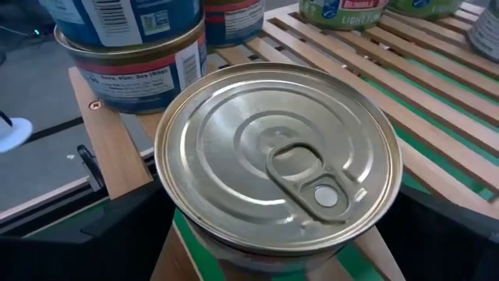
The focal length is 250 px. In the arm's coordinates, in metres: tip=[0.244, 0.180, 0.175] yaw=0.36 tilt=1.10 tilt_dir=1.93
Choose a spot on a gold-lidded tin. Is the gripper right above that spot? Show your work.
Gold-lidded tin: pixel (137, 76)
Where the gripper would land: (274, 186)
Offset right in the picture ~ -0.073 m
Offset up in the picture ~ 0.061 m
Picture right, in the arm's axes = (cos(yaw), sin(yaw)) = (cos(0.36), sin(0.36)) = (0.936, 0.352)
Picture up, in the arm's axes = (-sin(yaw), cos(yaw)) = (-0.352, 0.936)
Move = offset right * picture right + offset up * picture up = -0.073 * (0.936, 0.352) + 0.061 * (-0.352, 0.936) = (-0.090, 0.031) m
Goal = tip + move = (0.244, 0.180) + (-0.090, 0.031) = (0.154, 0.211) m
Distance to move = sqrt((-0.090)**2 + 0.031**2) = 0.095 m
Lined up (within 0.02 m)? 0.095 >= 0.02, so no
